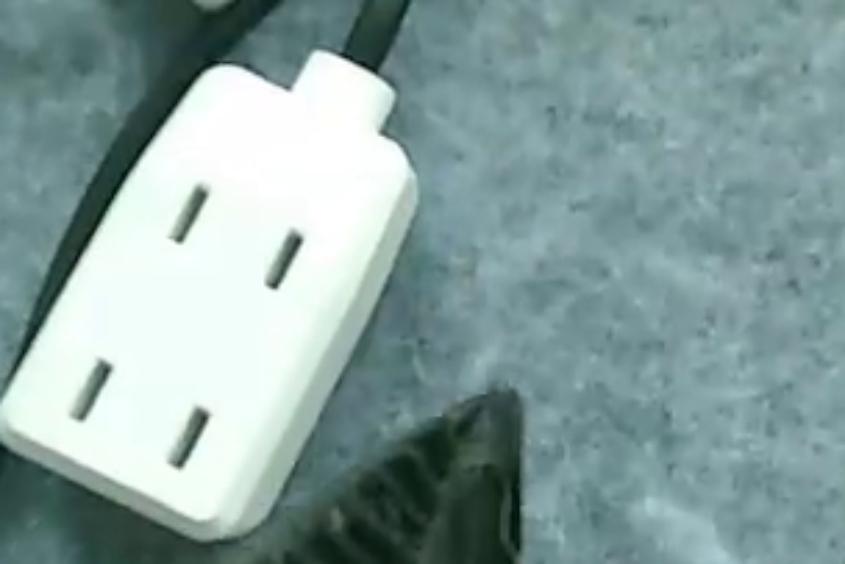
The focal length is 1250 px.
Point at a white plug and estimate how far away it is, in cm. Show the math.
Pixel: (170, 387)
Edges: (113, 499), (341, 60)
Size in the image = sqrt((341 - 113)^2 + (499 - 60)^2) = 495 px
True size ≈ 5.7 cm
Depth = focal length * true size / size in the image = 1250 * 5.7 / 495 = 14.4 cm
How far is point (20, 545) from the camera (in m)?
0.150
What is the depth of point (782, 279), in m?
0.166
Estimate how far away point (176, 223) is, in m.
0.142
